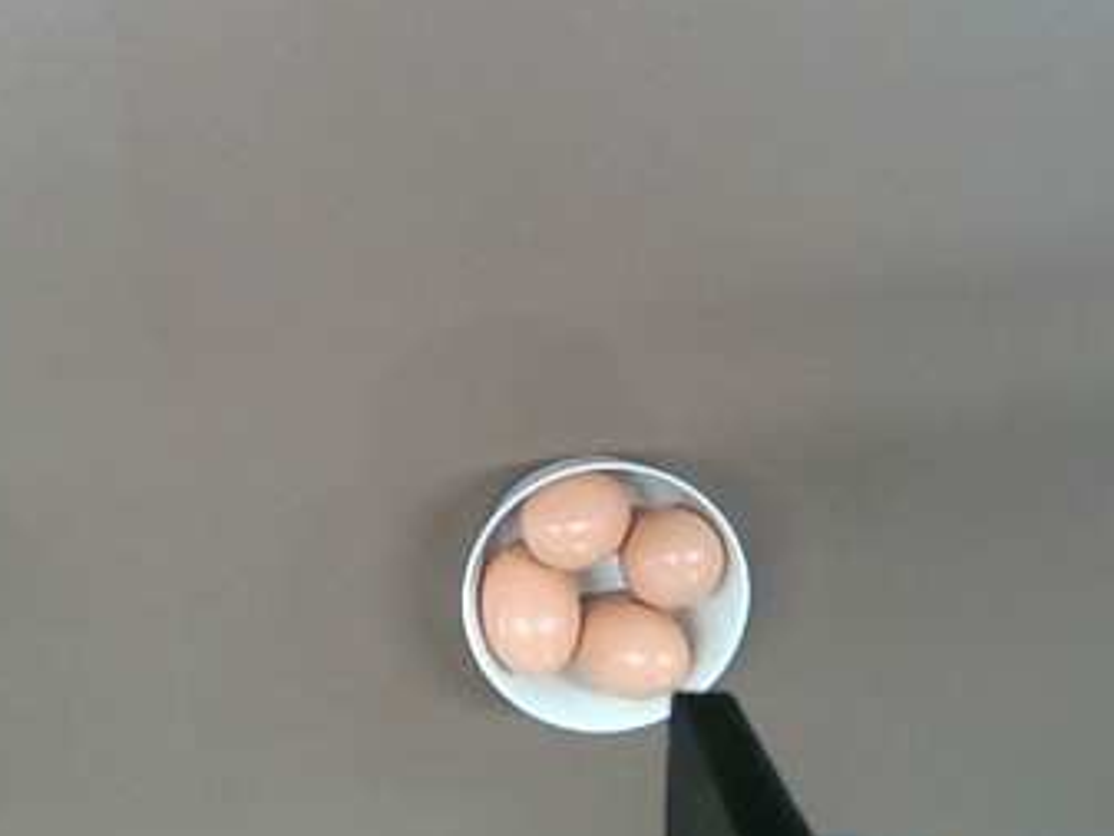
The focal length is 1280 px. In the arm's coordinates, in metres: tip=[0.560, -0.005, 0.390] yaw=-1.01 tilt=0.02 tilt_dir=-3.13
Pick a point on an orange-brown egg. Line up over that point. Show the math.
Orange-brown egg: pixel (633, 646)
Going straight down, the gripper lands at: (363, 270)
Gap right in the image: about 0.108 m
Gap up in the image: about -0.149 m
Image right, in the arm's axes = (cos(yaw), sin(yaw)) = (cos(-1.01), sin(-1.01)) = (0.532, -0.847)
Image up, in the arm's axes = (-sin(yaw), cos(yaw)) = (0.847, 0.532)
Move = gap right * image right + gap up * image up = 0.108 * (0.532, -0.847) + (-0.149) * (0.847, 0.532) = (-0.069, -0.171) m
New position = tip + move = (0.560, -0.005) + (-0.069, -0.171) = (0.491, -0.176) m
Distance to move = sqrt((-0.069)^2 + (-0.171)^2) = 0.184 m
Lined up before moving (within 0.02 m)? 0.184 >= 0.02, so no
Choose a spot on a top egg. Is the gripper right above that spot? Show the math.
Top egg: pixel (573, 520)
Going straight down, the gripper lands at: (363, 270)
Gap right in the image: about 0.084 m
Gap up in the image: about -0.096 m
Image right, in the arm's axes = (cos(yaw), sin(yaw)) = (cos(-1.01), sin(-1.01)) = (0.532, -0.847)
Image up, in the arm's axes = (-sin(yaw), cos(yaw)) = (0.847, 0.532)
Move = gap right * image right + gap up * image up = 0.084 * (0.532, -0.847) + (-0.096) * (0.847, 0.532) = (-0.037, -0.122) m
New position = tip + move = (0.560, -0.005) + (-0.037, -0.122) = (0.523, -0.127) m
Distance to move = sqrt((-0.037)^2 + (-0.122)^2) = 0.127 m
Lined up (within 0.02 m)? 0.127 >= 0.02, so no
